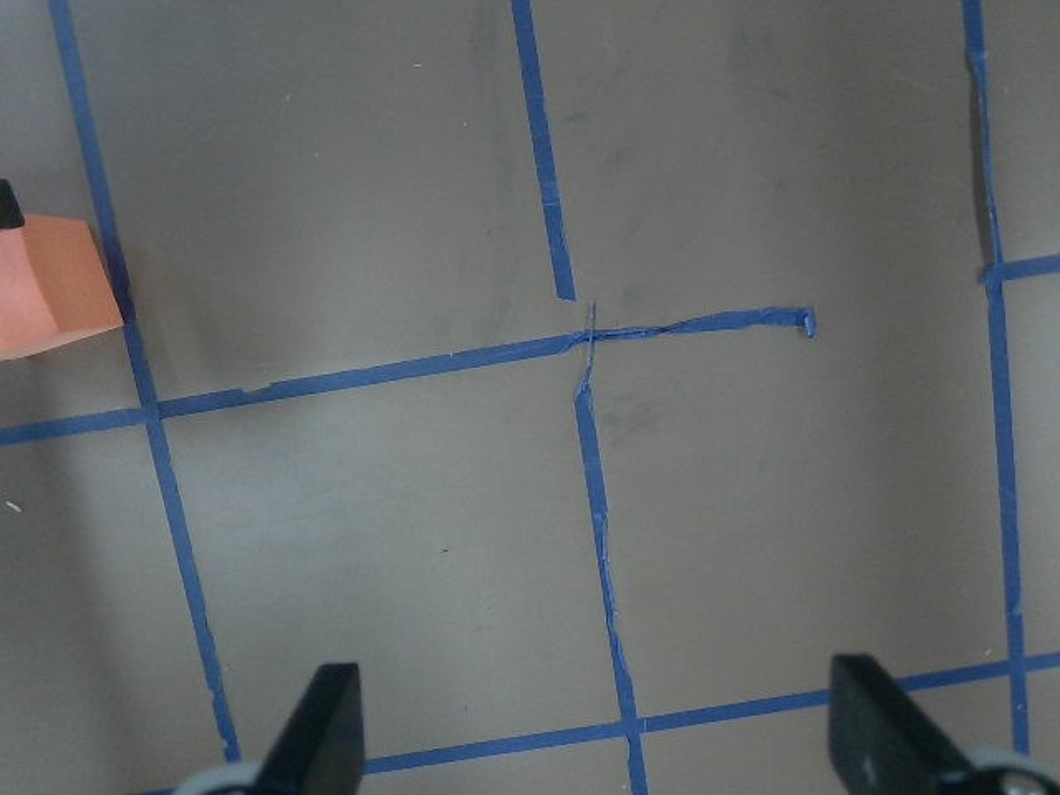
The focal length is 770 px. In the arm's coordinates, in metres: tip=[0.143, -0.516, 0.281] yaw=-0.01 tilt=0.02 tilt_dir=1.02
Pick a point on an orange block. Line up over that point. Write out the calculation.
Orange block: at (57, 298)
Spot straight below the gripper: (554, 455)
Offset right in the image ≈ -0.246 m
Offset up in the image ≈ 0.095 m
Image right, in the arm's axes = (cos(yaw), sin(yaw)) = (cos(-0.01), sin(-0.01)) = (1.000, -0.010)
Image up, in the arm's axes = (-sin(yaw), cos(yaw)) = (0.010, 1.000)
Move = offset right × image right + offset up × image up = -0.246 × (1.000, -0.010) + 0.095 × (0.010, 1.000) = (-0.245, 0.097) m
New position = tip + move = (0.143, -0.516) + (-0.245, 0.097) = (-0.102, -0.419) m
Length of the move = √((-0.245)² + 0.097²) = 0.264 m
Lined up to begin with (within 0.02 m)? 0.264 ≥ 0.02, so no
